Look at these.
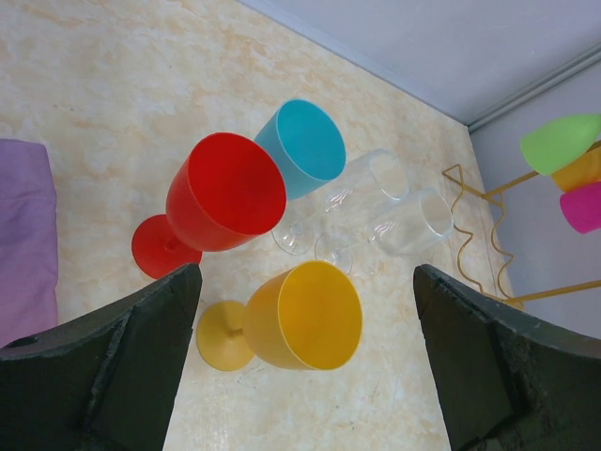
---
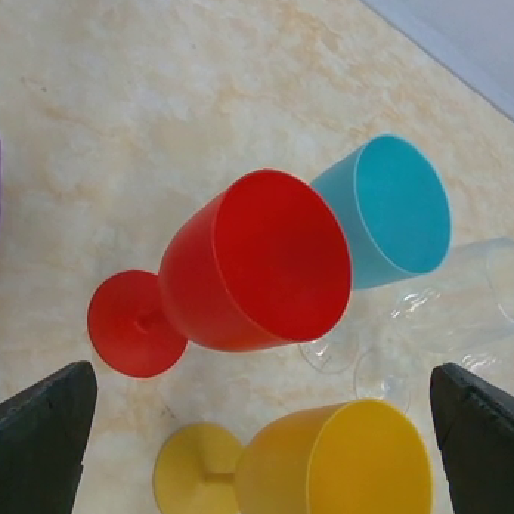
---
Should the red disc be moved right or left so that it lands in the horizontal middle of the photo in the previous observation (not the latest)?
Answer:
Right.
